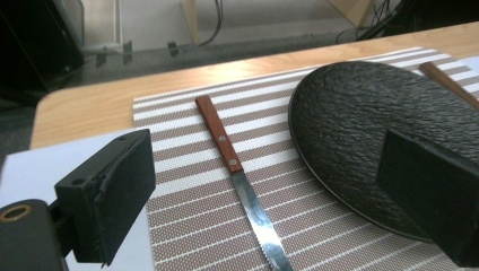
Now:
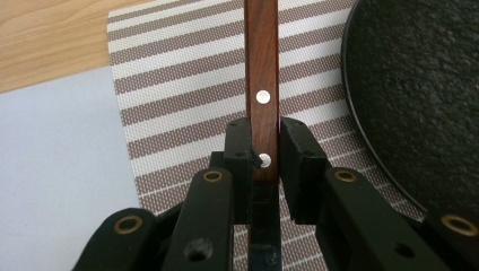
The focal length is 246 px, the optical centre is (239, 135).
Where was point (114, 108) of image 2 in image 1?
hidden
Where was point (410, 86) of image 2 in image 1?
[337, 137]
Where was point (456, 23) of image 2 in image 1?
[360, 102]
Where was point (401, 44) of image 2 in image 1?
[327, 113]
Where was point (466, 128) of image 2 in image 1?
[378, 162]
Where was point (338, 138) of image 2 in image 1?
[294, 172]
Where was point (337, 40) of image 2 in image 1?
[285, 113]
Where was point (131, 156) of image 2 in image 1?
hidden
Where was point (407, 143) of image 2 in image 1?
[338, 171]
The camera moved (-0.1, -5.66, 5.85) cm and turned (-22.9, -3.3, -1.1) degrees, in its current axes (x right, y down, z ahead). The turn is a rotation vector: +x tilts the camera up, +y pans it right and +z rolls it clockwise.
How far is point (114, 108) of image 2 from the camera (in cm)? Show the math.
In image 1: hidden, so can't triangulate
Depth ≈ 16.1 cm
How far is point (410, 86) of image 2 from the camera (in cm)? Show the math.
In image 1: (337, 137)
Lens distortion: small
Corrected for the turn = (337, 137) rotated by (22.9, 3.3, 1.1) degrees = (364, 34)
Parallax in y = 34 - 86 = -52 px
Pixels from centre = 34 - 135 = -101 px
Depth = (focal length × move down - pixels from centre × move ahead) / parallax = (246 × (-5.66) - (-101) × 5.85) / (-52) = (-1392.36 - (-590.85)) / (-52) = -801.51 / (-52) = 15.4 cm
